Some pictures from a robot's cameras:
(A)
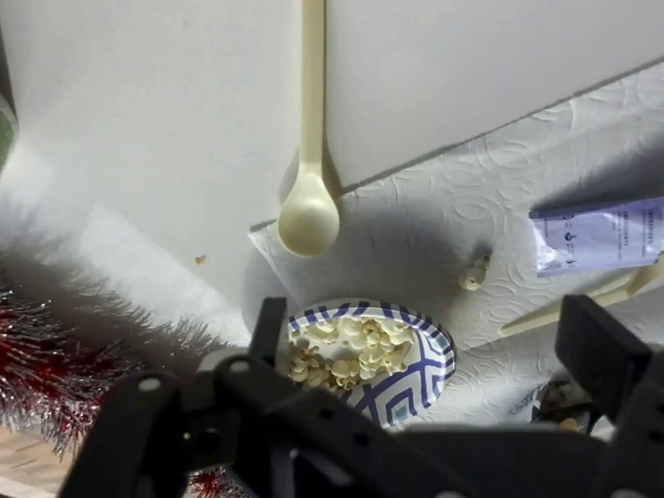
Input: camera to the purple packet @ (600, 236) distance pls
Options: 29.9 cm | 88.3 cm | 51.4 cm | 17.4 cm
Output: 29.9 cm
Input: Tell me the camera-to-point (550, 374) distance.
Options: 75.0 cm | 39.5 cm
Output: 39.5 cm
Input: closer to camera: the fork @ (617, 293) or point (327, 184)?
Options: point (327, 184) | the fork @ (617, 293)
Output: point (327, 184)
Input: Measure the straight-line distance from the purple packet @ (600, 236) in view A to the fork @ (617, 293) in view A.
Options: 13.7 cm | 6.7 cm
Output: 6.7 cm
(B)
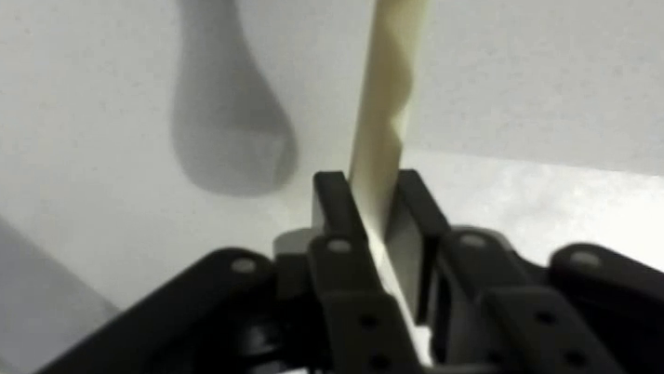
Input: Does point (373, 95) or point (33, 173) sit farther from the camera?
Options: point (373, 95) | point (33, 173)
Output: point (33, 173)
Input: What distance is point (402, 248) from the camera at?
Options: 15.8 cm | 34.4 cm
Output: 15.8 cm
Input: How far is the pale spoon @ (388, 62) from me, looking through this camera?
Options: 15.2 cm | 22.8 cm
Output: 15.2 cm
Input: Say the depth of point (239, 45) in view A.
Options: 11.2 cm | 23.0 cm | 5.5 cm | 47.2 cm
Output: 23.0 cm
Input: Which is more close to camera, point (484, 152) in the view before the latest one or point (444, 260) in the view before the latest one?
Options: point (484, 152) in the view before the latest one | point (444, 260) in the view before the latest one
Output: point (484, 152) in the view before the latest one
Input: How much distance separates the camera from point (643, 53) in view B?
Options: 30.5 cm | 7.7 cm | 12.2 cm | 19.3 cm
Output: 19.3 cm
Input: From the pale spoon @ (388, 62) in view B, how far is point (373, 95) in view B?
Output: 0.9 cm
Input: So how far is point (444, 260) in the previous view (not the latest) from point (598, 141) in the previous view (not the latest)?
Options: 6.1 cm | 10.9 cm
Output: 10.9 cm
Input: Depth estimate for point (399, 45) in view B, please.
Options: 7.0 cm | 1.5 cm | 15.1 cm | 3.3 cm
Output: 15.1 cm
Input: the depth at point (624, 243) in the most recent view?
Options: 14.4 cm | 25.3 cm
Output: 25.3 cm
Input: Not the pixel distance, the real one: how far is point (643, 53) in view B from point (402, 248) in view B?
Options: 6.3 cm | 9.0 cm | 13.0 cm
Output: 9.0 cm
